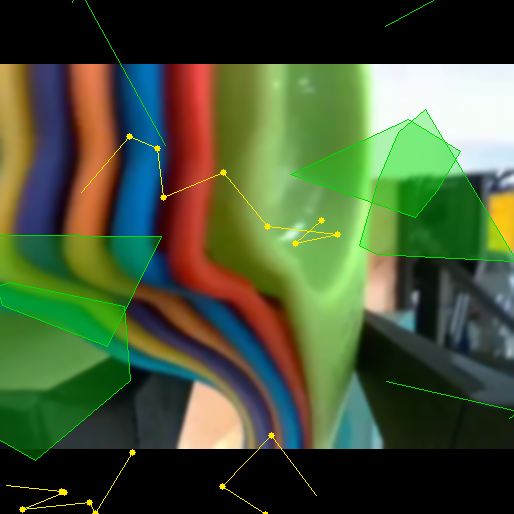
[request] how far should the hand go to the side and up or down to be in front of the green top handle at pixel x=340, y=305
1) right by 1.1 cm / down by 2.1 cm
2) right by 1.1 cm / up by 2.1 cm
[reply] 2)
